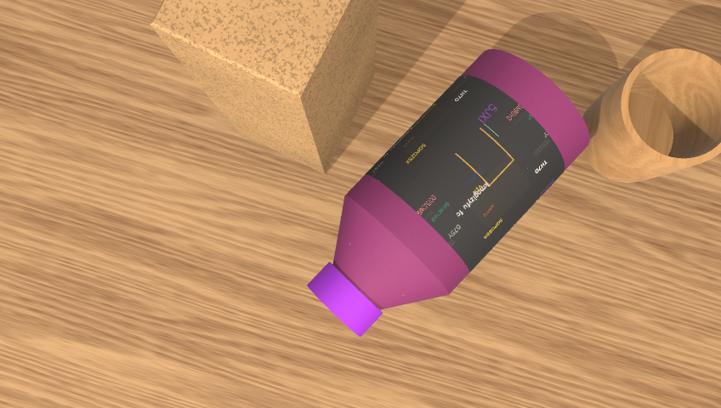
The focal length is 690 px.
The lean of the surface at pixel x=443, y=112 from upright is 40 degrees.
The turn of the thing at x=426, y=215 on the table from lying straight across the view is 46 degrees.
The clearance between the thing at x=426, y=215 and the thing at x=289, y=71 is 1.6 cm.
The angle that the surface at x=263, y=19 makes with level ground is 0 degrees.
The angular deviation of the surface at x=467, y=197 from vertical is 76 degrees.
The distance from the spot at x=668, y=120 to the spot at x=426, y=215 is 13.4 cm.
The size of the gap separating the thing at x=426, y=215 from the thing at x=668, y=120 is 0.8 cm.
